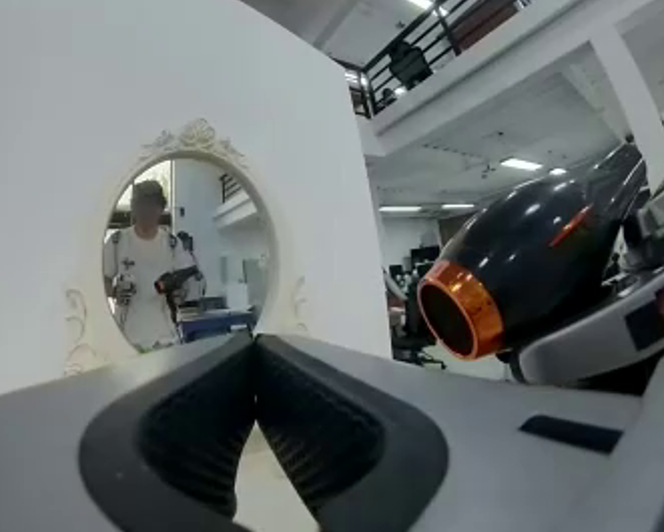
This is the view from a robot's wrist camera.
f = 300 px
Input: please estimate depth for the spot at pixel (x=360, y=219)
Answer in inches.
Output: Somewhere near 43.7 in.
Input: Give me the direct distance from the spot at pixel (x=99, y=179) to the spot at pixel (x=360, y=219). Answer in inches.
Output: Roughly 33.6 in in a straight line.
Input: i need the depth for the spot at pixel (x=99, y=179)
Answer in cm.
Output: It's about 56.4 cm away.
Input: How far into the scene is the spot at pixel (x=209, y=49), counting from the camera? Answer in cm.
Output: Estimated at 78.0 cm.
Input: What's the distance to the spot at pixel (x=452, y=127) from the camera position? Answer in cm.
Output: 304.9 cm.
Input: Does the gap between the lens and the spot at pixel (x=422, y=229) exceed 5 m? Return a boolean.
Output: true
